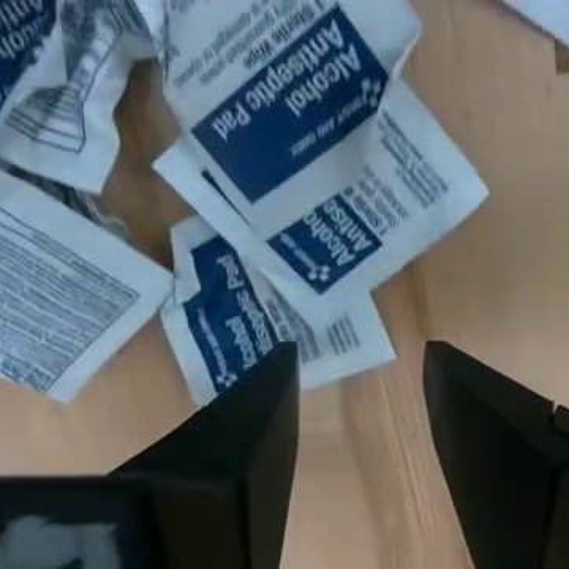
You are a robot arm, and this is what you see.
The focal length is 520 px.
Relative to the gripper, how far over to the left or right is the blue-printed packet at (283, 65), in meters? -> Estimate: 0.018 m to the left.
